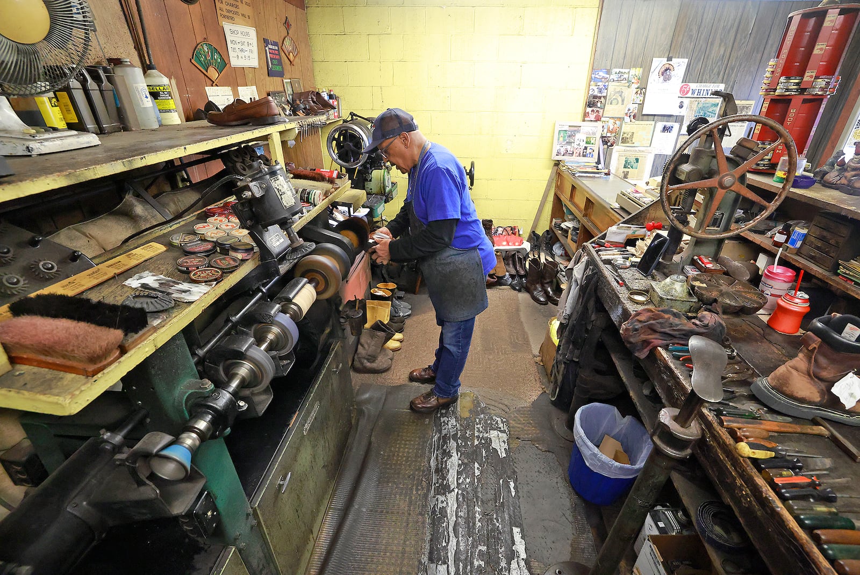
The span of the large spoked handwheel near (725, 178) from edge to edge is 14.4 in.
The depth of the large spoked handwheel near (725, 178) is 43.9 in.
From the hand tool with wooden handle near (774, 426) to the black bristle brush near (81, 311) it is 46.5 in.
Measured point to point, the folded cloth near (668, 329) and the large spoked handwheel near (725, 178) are 16.5 in apart.
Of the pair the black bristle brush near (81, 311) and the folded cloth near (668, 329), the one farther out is the folded cloth.
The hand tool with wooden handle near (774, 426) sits 32.4 in from the camera.
